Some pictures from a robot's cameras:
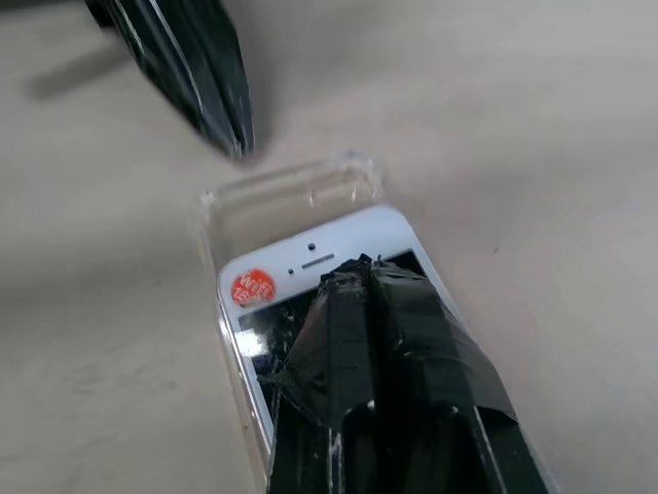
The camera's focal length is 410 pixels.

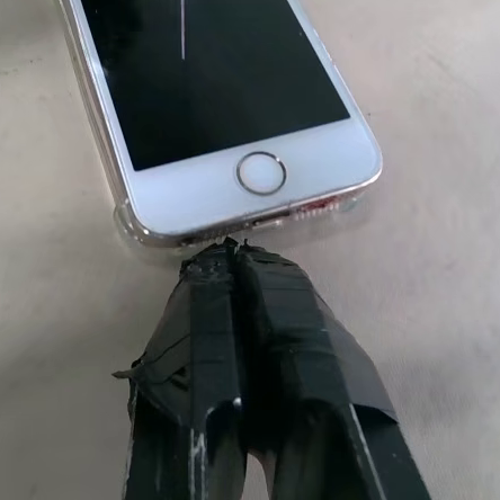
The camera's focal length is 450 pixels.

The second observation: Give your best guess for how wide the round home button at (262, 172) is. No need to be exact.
1cm
